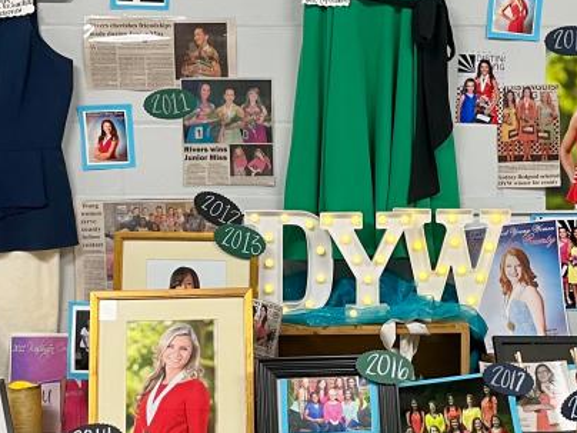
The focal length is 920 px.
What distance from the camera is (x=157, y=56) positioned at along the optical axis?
2050 mm

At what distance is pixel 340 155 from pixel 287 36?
1.01 ft

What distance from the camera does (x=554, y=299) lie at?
1979 millimetres

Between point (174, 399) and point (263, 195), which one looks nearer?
point (174, 399)

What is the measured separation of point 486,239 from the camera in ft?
6.22

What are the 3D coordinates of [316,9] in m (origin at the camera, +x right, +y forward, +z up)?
(0.06, 1.92, 0.43)

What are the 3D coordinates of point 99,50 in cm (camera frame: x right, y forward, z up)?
(-41, 206, 36)

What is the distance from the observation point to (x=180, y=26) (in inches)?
80.1

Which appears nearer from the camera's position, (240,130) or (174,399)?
(174,399)

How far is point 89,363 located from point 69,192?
0.41 meters

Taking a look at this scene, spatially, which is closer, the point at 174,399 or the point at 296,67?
the point at 174,399

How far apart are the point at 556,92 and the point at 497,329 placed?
540mm

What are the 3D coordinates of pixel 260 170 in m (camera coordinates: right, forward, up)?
(-0.06, 2.06, 0.10)

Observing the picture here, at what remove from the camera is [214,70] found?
2.04 meters

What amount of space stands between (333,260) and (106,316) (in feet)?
1.59

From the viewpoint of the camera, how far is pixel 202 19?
2.03m

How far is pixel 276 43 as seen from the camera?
6.64 feet

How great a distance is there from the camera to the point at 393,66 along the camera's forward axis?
1924 millimetres

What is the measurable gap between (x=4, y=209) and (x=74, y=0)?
1.54 ft

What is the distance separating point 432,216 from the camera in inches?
76.7

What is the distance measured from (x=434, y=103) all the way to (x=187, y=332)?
689mm
